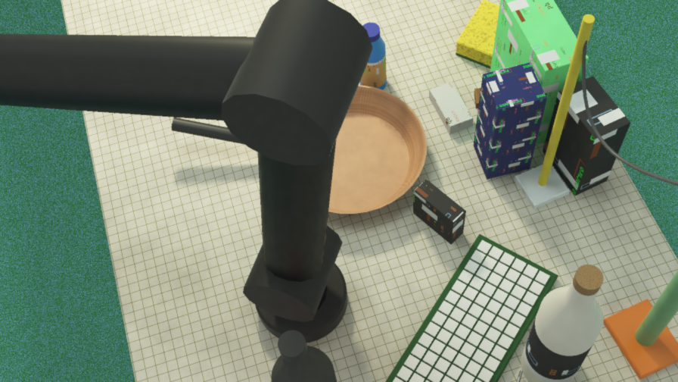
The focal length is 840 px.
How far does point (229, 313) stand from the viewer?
1.244 metres

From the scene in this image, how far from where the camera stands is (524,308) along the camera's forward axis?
1.198 meters

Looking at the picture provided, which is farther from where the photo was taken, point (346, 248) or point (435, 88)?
point (435, 88)

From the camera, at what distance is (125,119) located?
4.699 feet

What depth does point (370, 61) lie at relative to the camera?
4.427ft

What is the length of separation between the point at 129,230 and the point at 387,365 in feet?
1.509

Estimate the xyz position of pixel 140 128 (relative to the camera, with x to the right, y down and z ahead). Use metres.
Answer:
(-0.336, -0.106, 1.421)

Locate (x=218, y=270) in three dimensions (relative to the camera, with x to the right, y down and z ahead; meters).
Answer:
(-0.184, 0.122, 1.279)

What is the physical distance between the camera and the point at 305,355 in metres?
0.912

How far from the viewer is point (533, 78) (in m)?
1.184

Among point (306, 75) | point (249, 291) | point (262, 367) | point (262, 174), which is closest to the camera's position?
point (306, 75)

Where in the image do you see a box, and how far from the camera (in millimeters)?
(450, 108), 1369 millimeters

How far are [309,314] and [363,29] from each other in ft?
1.577

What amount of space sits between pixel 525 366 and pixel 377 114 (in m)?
0.481

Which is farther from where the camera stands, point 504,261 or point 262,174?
point 504,261

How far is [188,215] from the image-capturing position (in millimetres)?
1330

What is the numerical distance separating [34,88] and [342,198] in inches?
22.51

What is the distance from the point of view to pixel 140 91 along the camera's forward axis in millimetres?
793
